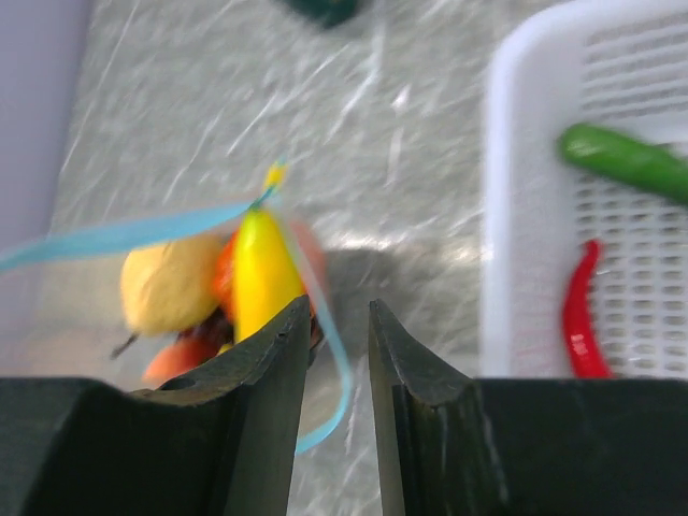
The green pepper located at x=629, y=161 is to the right of the end effector, true? (yes/no)
Answer:
yes
what's the forward distance to the green pepper located at x=629, y=161 from the fingertips along the gripper's axis
Use cm.
Answer:
13.0
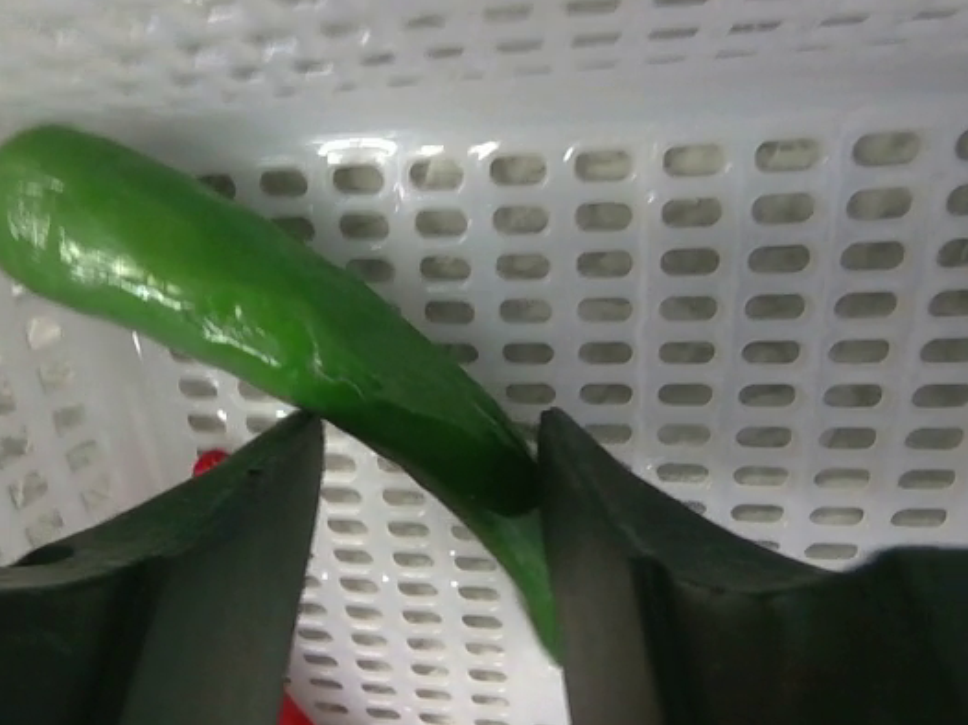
The green pepper located at x=216, y=310 is to the right of the end effector, true? (yes/no)
Answer:
no
